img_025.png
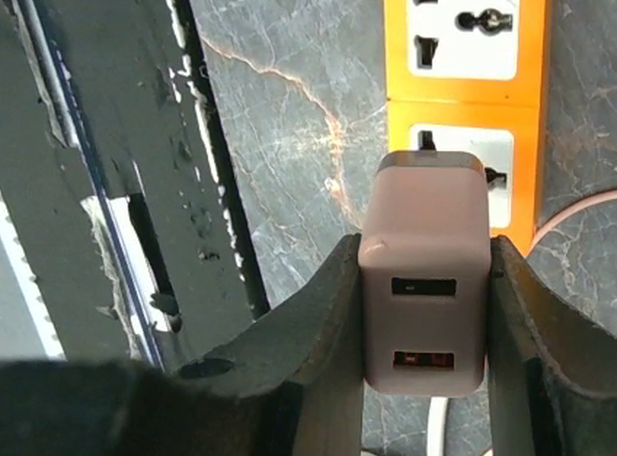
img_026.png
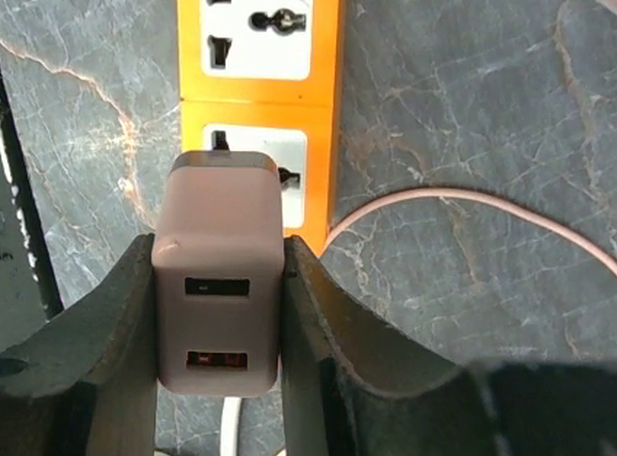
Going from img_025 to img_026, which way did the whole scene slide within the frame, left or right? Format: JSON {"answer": "left"}
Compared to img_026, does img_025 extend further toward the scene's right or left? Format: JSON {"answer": "left"}
